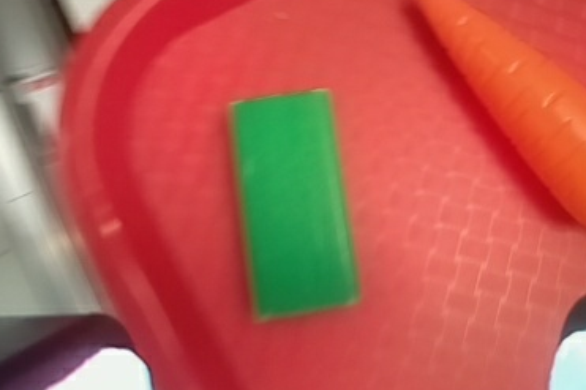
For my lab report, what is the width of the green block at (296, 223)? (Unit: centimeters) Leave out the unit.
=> 2.9
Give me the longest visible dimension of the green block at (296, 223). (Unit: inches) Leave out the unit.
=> 2.4
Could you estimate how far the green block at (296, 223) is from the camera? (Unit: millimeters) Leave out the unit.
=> 147
